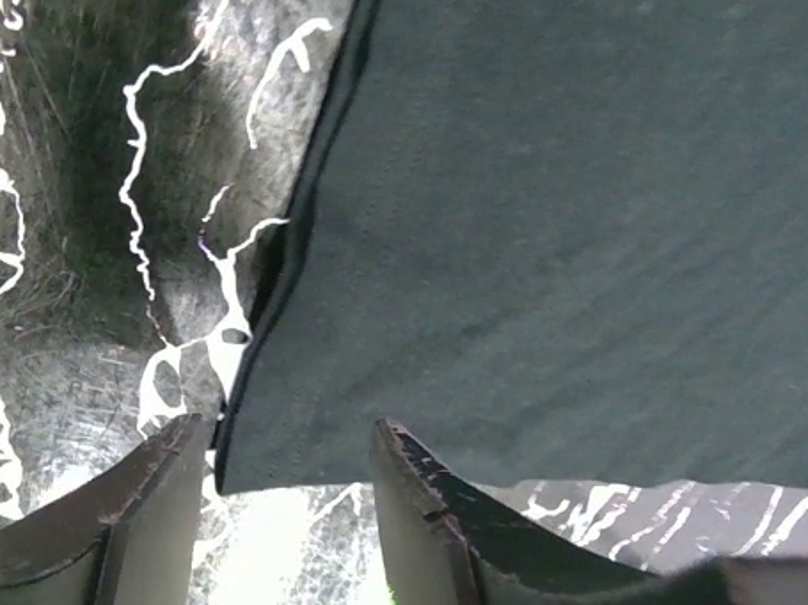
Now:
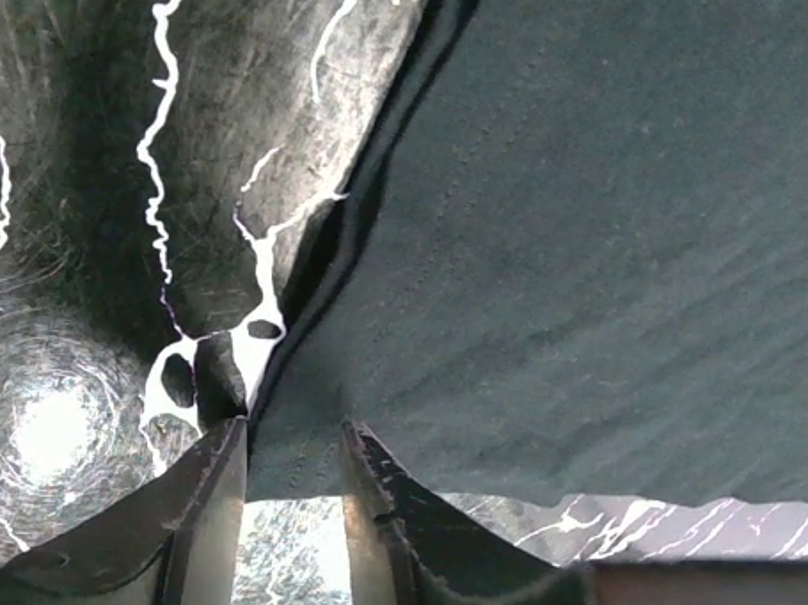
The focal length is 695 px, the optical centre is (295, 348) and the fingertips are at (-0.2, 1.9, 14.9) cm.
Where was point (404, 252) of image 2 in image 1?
[338, 260]
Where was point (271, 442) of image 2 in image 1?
[248, 436]
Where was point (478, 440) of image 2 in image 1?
[432, 426]
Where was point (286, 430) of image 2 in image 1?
[260, 424]
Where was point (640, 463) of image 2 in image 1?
[589, 447]
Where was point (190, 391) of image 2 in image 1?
[178, 392]
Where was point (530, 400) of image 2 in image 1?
[472, 387]
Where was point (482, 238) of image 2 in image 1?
[403, 246]
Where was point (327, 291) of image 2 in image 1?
[280, 297]
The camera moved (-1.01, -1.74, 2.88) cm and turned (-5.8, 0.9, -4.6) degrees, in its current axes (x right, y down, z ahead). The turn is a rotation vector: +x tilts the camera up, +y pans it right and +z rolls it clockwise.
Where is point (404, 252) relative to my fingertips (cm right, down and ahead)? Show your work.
Same point in image 1: (338, 260)
Lens distortion: small
With the camera's turn undone = (338, 260) rotated by (5.8, -0.9, 4.6) degrees = (338, 191)
Disparity in x = 338 − 404 = -66 px
Pixels from centre = 338 − 295 = 43 px
Depth = (focal length × move right − pixels from centre × move ahead) / disparity = (695 × (-1.01) − 43 × 2.88) / (-66) = (-701.95 − 123.84) / (-66) = -825.79 / (-66) = 12.5 cm
Right of the camera = (x − centre x) × depth / focal length = (404 − 295) × 12.5 / 695 = 2.0 cm
Down from the camera = (y − centre y) × depth / focal length = (252 − 348) × 12.5 / 695 = -1.7 cm
From the fingertips = (right, down, depth) − fingertips = (2.0, -1.7, 12.5) − (-0.2, 1.9, 14.9) = (2.2, -3.6, -2.4) cm
Between the fingers? no
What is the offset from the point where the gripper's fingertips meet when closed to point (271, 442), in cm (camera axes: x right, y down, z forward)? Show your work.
Same point in image 1: (248, 436)
Lens distortion: small
With the camera's turn undone = (248, 436) rotated by (5.8, -0.9, 4.6) degrees = (233, 361)
Disparity in y = 361 − 442 = -81 px
Pixels from centre = 361 − 348 = 13 px
Depth = (focal length × move down − pixels from centre × move ahead) / disparity = (695 × (-1.74) − 13 × 2.88) / (-81) = (-1209.3 − 37.44) / (-81) = -1246.74 / (-81) = 15.4 cm
Right of the camera = (x − centre x) × depth / focal length = (271 − 295) × 15.4 / 695 = -0.5 cm
Down from the camera = (y − centre y) × depth / focal length = (442 − 348) × 15.4 / 695 = 2.1 cm
From the fingertips = (right, down, depth) − fingertips = (-0.5, 2.1, 15.4) − (-0.2, 1.9, 14.9) = (-0.3, 0.2, 0.5) cm
Between the fingers? yes
